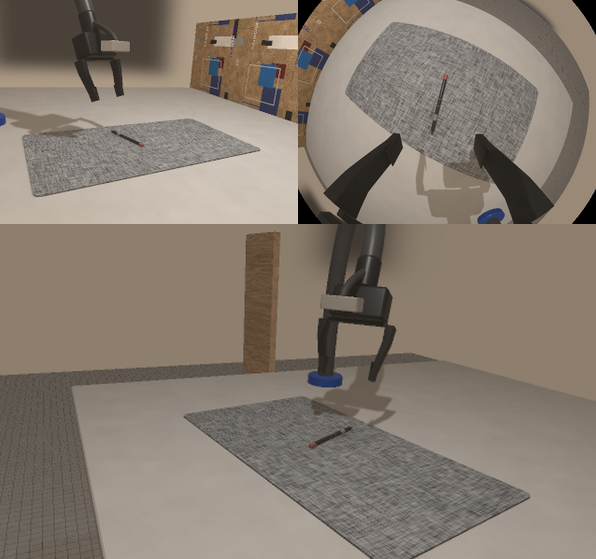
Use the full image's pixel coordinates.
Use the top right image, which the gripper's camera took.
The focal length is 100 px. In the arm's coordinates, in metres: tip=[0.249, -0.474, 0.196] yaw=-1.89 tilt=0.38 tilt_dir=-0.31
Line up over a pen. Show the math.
Pen: pixel (439, 103)
Going straight down, the gripper lands at: (440, 131)
Error right in the picture ≈ -0.003 m
Error up in the picture ≈ 0.057 m
Picture right, in the arm's axes = (cos(yaw), sin(yaw)) = (cos(-1.89), sin(-1.89)) = (-0.314, -0.949)
Picture up, in the arm's axes = (-sin(yaw), cos(yaw)) = (0.949, -0.314)
Move = error right × picture right + error up × picture up = -0.003 × (-0.314, -0.949) + 0.057 × (0.949, -0.314) = (0.055, -0.015) m
New position = tip + move = (0.249, -0.474) + (0.055, -0.015) = (0.304, -0.489) m
Distance to move = √(0.055² + (-0.015)²) = 0.057 m
Already lined up (within 0.02 m)? 0.057 ≥ 0.02, so no
